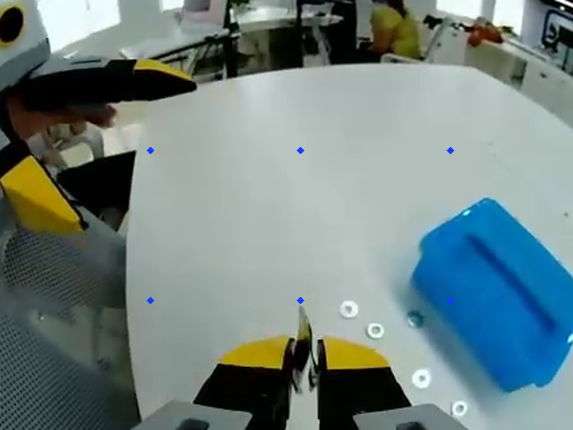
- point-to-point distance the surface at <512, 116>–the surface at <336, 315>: 702 mm
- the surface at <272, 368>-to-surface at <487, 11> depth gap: 3316 mm
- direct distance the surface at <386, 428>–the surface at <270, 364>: 42 mm
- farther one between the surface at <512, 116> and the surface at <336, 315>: the surface at <512, 116>
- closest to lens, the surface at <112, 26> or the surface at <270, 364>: the surface at <270, 364>
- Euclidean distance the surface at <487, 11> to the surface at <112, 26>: 6585 mm
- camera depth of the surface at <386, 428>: 47 mm
